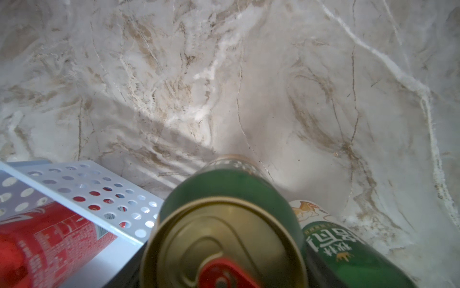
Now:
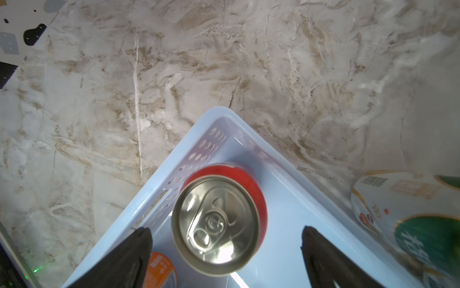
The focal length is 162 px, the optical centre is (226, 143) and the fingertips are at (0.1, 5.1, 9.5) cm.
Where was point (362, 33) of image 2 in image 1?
[184, 21]
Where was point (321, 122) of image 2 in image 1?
[169, 123]
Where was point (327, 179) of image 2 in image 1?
[186, 176]
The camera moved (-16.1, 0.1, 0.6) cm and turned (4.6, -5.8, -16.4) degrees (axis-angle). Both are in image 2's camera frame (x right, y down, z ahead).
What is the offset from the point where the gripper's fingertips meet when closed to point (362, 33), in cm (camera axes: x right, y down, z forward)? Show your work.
Match in image 1: (184, 21)
Lens distortion: small
With the camera's turn undone = (184, 21) rotated by (-4.6, 5.8, 16.4) degrees = (234, 37)
Shift in x = 234 - 362 = -128 px
Pixels from centre = 234 - 226 = 8 px
Depth = (focal length * move right - pixels from centre * move ahead) / shift = (162 * (-16.1) - 8 * 0.6) / (-128) = (-2608.2 - 4.8) / (-128) = -2613 / (-128) = 20.4 cm
Right of the camera: about 17.2 cm
Down from the camera: about -13.0 cm
Offset = (right, down, depth) - fingertips = (17.2, -13.0, 20.4) - (0.1, 5.1, 9.5) = (17.1, -18.1, 10.9) cm
Is that point where the fingertips would close? no
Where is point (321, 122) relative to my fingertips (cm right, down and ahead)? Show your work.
Match in image 1: (169, 123)
Lens distortion: small
With the camera's turn undone = (169, 123) rotated by (-4.6, 5.8, 16.4) degrees = (193, 124)
Shift in x = 193 - 321 = -128 px
Pixels from centre = 193 - 226 = -33 px
Depth = (focal length * move right - pixels from centre * move ahead) / shift = (162 * (-16.1) - (-33) * 0.6) / (-128) = (-2608.2 - (-19.8)) / (-128) = -2588.4 / (-128) = 20.2 cm
Right of the camera: about 11.9 cm
Down from the camera: about -2.4 cm
Offset = (right, down, depth) - fingertips = (11.9, -2.4, 20.2) - (0.1, 5.1, 9.5) = (11.8, -7.5, 10.7) cm
Is that point where the fingertips would close? no
